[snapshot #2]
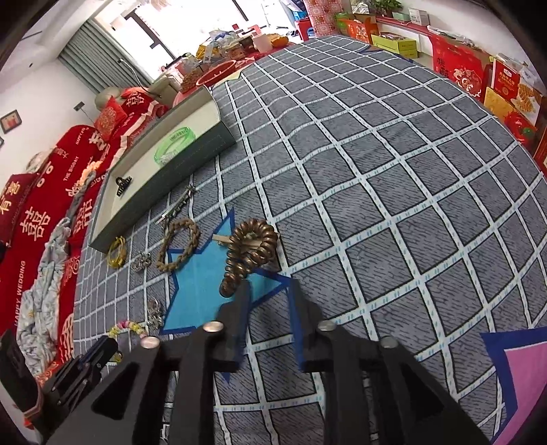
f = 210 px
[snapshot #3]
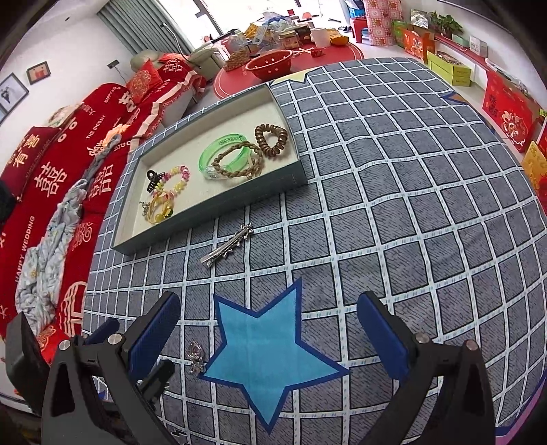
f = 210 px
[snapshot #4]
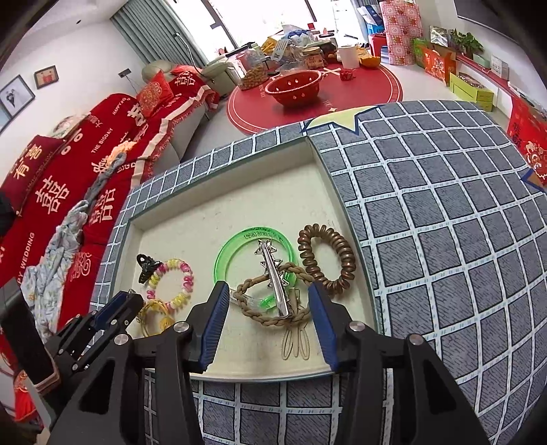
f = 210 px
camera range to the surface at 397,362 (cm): 6.0
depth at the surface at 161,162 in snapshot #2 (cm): 27.4
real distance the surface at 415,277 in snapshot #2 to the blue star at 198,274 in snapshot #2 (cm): 16.5
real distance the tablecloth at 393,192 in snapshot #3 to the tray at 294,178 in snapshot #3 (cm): 9.6
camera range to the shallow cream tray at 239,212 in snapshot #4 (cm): 23.0
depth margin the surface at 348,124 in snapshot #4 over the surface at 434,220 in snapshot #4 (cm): 10.2
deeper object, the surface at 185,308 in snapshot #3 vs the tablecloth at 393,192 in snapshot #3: surface at 185,308 in snapshot #3
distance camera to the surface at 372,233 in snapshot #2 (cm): 12.5
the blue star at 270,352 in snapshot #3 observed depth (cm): 15.3
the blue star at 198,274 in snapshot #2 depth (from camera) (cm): 17.3
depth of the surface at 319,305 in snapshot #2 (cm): 12.2
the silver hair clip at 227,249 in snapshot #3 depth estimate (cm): 20.6
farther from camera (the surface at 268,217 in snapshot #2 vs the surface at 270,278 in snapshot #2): surface at 268,217 in snapshot #2
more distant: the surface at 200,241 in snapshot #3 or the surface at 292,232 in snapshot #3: surface at 200,241 in snapshot #3
